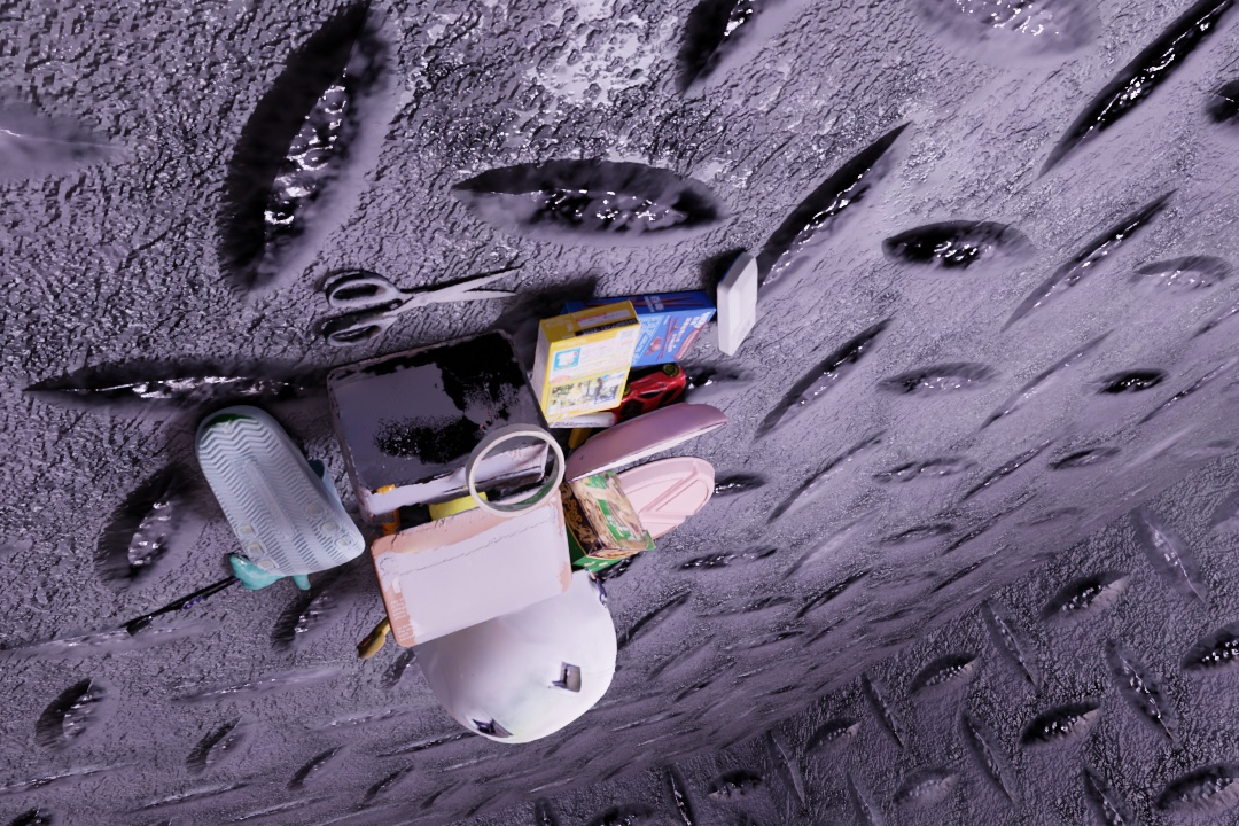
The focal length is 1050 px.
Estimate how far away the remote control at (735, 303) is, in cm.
103.1
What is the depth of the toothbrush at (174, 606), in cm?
120.4
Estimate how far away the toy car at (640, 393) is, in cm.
112.8
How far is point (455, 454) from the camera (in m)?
0.88
